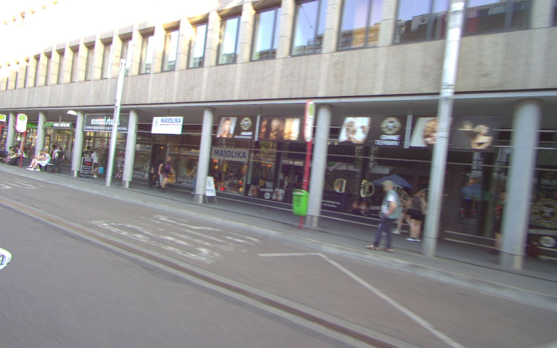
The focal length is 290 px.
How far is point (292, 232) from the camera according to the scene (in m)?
7.59

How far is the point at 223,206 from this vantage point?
38.2 ft

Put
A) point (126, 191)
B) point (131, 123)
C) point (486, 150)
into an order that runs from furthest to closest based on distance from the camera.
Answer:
point (131, 123), point (126, 191), point (486, 150)

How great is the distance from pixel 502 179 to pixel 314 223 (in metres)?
6.46

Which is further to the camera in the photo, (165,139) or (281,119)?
(165,139)

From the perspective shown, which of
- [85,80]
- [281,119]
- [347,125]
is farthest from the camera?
[85,80]

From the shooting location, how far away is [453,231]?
1001cm

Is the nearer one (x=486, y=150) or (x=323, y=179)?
(x=486, y=150)

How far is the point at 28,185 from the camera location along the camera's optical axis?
39.3 ft

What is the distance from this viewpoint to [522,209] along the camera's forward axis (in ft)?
21.7

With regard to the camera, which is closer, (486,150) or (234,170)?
(486,150)

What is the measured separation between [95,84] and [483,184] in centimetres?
1957

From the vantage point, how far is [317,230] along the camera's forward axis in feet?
28.6

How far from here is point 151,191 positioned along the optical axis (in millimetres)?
14671

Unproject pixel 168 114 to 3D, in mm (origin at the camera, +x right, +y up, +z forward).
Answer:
(-5115, 2976, 13116)

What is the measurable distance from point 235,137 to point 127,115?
23.7 ft

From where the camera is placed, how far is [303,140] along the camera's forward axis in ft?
31.4

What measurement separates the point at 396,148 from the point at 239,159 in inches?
338

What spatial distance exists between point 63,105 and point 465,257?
69.5 ft

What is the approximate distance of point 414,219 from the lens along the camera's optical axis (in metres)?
8.85

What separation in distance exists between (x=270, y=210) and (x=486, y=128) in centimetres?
815

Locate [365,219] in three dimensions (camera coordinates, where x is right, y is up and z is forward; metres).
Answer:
(3.45, -1.46, 11.50)

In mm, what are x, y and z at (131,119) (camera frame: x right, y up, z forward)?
(-7317, 2980, 14139)
